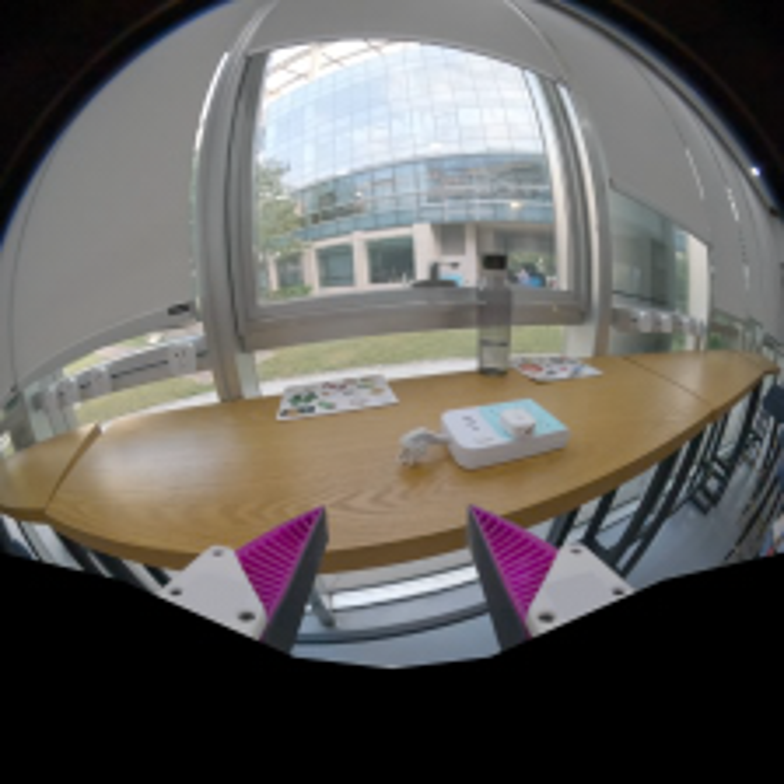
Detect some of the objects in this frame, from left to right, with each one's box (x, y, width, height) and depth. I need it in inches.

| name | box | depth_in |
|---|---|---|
| sticker sheet | [276, 374, 123, 46] | 22.6 |
| white power strip | [441, 399, 129, 70] | 14.2 |
| clear bottle | [476, 256, 35, 118] | 21.9 |
| white plug adapter | [500, 410, 36, 28] | 13.6 |
| sticker sheet | [514, 357, 88, 25] | 25.3 |

